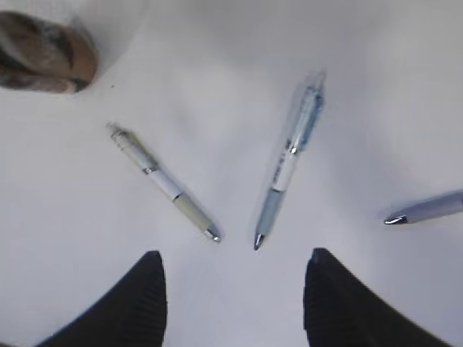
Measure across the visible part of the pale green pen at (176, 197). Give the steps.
Real size ≈ 14.9 cm
Endpoints: (111, 123), (216, 241)
Apparent size = sqrt((216 - 111)^2 + (241 - 123)^2) = 158 px
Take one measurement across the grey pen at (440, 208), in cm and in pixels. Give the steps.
Real size ≈ 1.5 cm
Endpoints: (437, 196), (442, 216)
Apparent size = sqrt((442 - 437)^2 + (216 - 196)^2) = 21 px
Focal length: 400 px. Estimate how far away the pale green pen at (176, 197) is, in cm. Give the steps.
Distance = focal length * real size / apparent size = 400 * 14.9 / 158 = 37.7 cm
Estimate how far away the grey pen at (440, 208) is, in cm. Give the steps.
Distance = focal length * real size / apparent size = 400 * 1.5 / 21 = 28.6 cm
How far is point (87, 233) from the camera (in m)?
0.405
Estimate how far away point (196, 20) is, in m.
0.337
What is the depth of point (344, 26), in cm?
30.1
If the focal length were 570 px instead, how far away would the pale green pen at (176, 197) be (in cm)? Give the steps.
Distance = focal length * real size / apparent size = 570 * 14.9 / 158 = 53.8 cm
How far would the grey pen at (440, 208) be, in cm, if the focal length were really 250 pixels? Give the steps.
Distance = focal length * real size / apparent size = 250 * 1.5 / 21 = 17.9 cm
